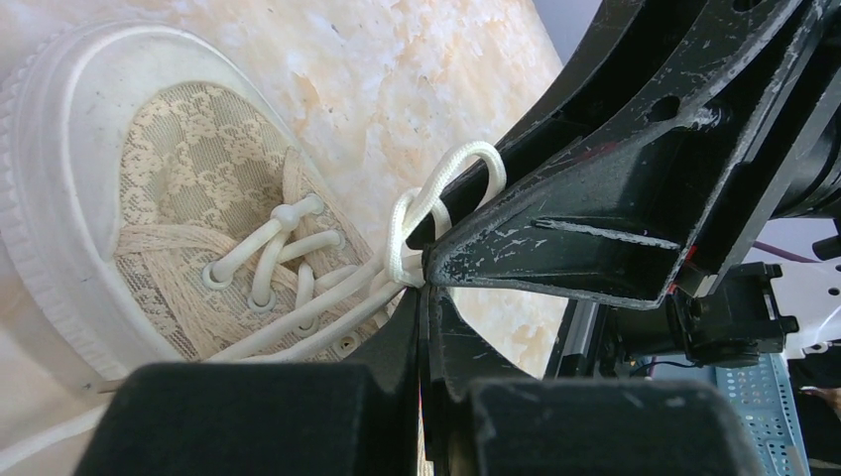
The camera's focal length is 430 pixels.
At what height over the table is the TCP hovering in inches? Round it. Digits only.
3
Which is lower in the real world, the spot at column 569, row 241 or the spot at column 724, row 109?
spot at column 569, row 241
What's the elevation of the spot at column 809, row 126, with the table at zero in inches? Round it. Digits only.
8
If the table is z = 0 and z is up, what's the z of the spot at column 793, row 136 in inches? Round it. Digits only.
7
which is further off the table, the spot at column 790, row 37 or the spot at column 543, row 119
spot at column 790, row 37
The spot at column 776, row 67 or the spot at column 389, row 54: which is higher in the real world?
spot at column 776, row 67
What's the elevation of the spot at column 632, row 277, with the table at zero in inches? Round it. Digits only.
5
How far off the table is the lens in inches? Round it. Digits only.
7
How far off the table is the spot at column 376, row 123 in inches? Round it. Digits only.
0
